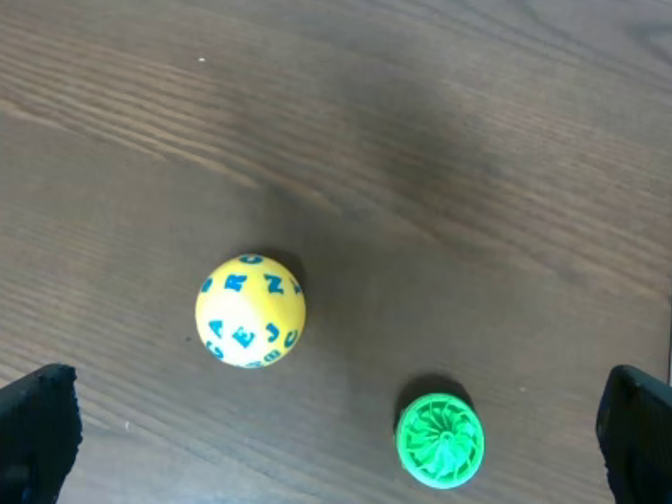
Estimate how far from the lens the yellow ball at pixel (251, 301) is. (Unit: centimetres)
30.5 centimetres.
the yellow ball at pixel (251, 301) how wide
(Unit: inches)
2.5 inches.
